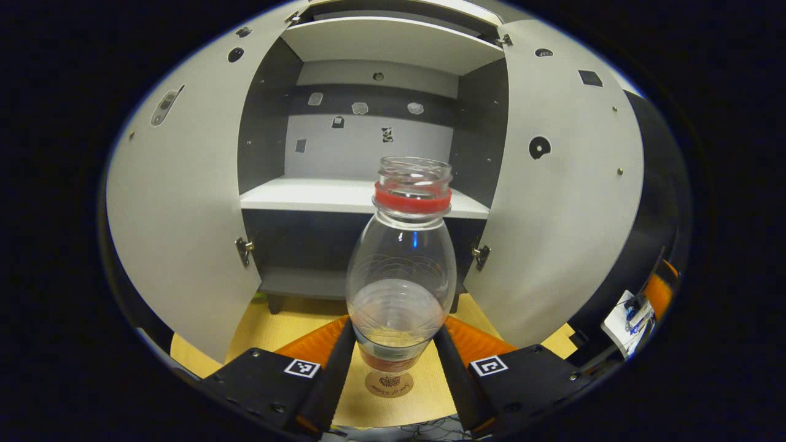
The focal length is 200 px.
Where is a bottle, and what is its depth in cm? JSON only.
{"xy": [402, 263], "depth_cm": 8.2}
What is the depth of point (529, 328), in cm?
20.0
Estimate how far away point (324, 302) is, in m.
0.439
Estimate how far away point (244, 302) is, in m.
0.238
